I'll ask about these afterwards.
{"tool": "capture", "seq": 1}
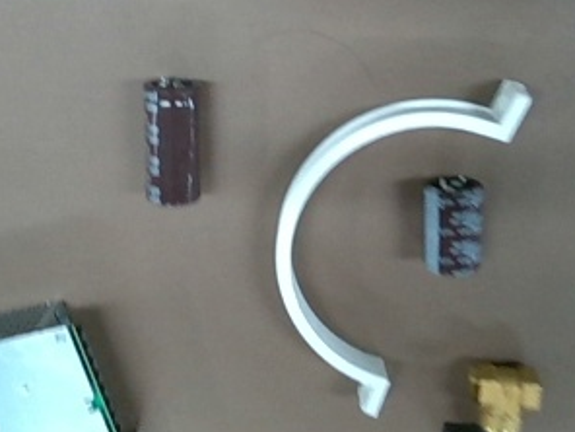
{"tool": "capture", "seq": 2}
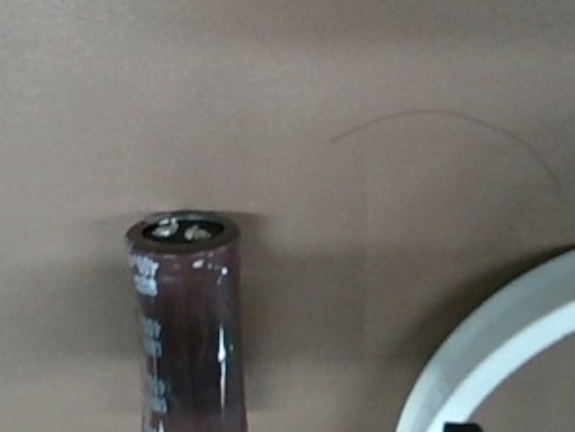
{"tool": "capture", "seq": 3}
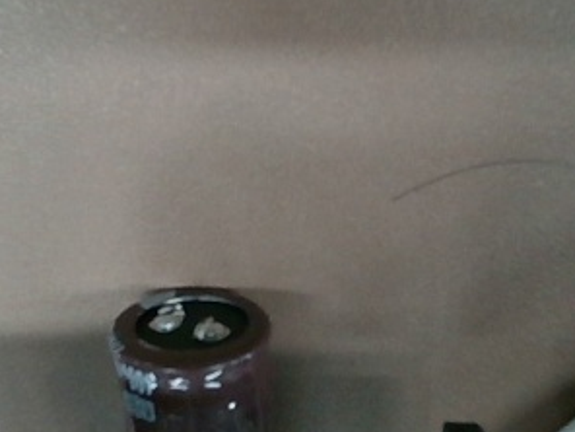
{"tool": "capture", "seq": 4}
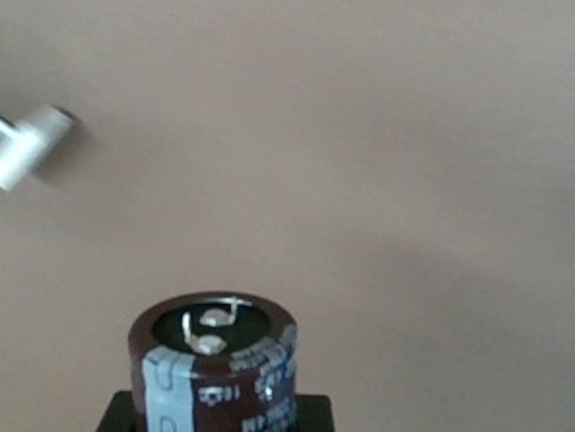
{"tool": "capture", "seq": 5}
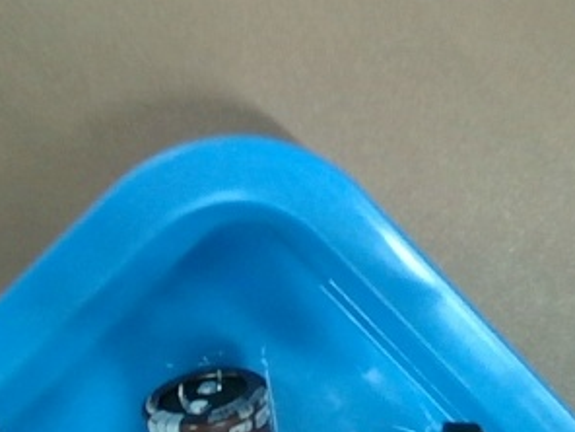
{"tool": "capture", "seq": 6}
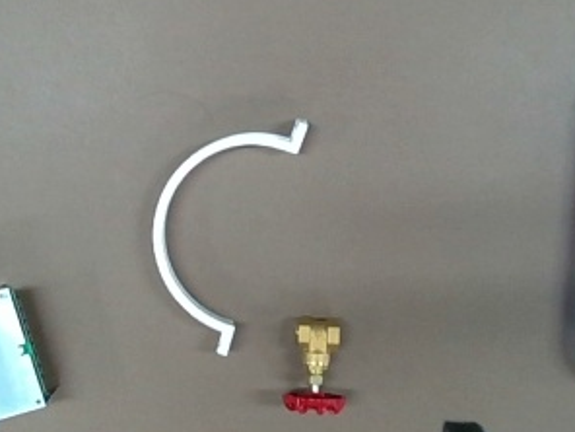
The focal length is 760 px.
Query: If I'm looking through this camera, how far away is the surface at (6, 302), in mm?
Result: around 579 mm
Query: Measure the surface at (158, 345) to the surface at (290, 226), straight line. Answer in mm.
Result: around 147 mm
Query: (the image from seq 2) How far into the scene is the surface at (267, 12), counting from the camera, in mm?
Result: around 189 mm
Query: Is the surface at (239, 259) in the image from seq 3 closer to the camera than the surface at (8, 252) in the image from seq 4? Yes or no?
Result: yes
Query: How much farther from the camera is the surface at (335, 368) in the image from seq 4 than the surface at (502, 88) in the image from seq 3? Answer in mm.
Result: 147 mm
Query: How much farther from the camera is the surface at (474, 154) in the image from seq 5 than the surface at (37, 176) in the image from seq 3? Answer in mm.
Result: 42 mm
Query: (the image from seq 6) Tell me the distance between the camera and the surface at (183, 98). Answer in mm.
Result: around 607 mm
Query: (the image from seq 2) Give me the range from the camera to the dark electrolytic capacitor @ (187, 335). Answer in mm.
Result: around 187 mm
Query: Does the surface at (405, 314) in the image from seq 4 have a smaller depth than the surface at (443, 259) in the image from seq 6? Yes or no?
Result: yes
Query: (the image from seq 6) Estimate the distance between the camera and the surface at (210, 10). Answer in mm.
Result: around 600 mm
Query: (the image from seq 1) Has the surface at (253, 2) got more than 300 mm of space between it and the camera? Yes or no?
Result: yes
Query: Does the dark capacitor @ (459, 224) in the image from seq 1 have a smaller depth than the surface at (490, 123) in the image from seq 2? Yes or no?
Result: no
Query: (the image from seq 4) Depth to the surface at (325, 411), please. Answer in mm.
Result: around 155 mm
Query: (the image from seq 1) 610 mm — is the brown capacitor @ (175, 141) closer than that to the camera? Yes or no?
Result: yes
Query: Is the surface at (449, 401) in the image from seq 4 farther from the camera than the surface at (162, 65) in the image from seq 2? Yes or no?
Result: yes
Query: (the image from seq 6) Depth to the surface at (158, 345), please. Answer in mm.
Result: around 629 mm
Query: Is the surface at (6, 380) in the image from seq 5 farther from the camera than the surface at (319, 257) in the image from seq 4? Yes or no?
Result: no
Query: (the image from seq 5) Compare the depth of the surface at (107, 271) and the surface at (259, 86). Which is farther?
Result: the surface at (259, 86)
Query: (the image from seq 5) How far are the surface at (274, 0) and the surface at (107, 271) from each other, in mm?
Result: around 74 mm
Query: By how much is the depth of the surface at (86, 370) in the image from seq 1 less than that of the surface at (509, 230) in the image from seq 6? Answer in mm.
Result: 229 mm
